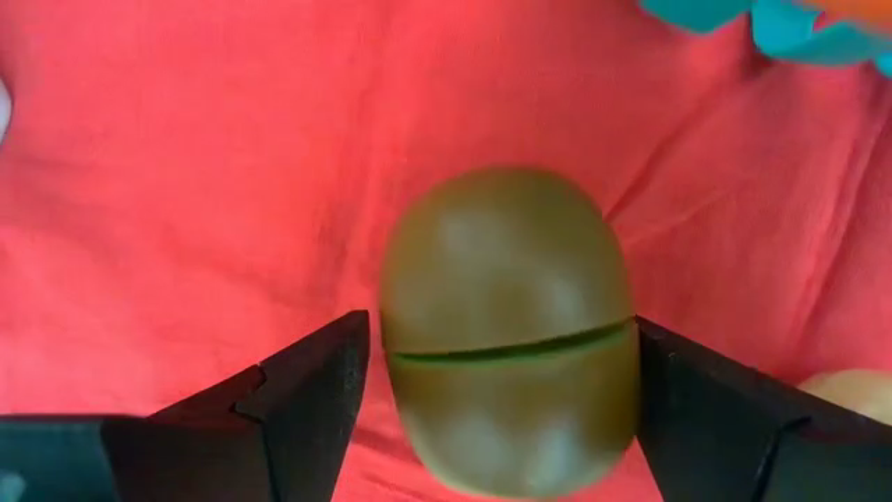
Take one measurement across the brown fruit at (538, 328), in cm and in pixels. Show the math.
True size ≈ 5.2 cm
Edges: (386, 359), (634, 310)
Size in pixels = √((634 − 386)² + (359 − 310)²) = 253 px
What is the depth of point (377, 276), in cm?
11.5
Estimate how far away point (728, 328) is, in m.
0.111
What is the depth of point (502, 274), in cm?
8.4
